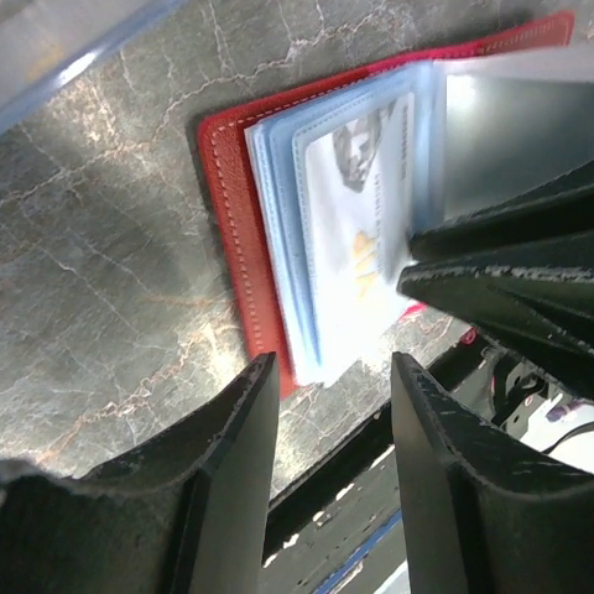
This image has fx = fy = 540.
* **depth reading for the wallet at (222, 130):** 14 cm
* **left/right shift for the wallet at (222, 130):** 3 cm to the left
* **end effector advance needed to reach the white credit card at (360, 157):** 6 cm
